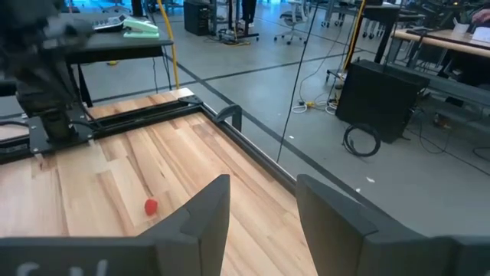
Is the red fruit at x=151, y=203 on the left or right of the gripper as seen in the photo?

Left.

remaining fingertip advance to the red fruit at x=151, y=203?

0.285 m.

